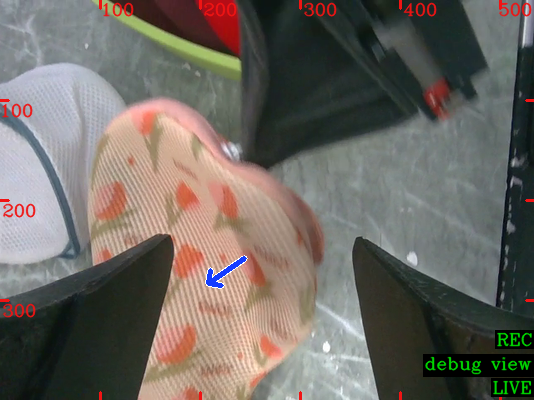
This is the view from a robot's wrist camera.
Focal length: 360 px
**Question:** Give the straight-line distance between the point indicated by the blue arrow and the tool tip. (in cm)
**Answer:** 6 cm

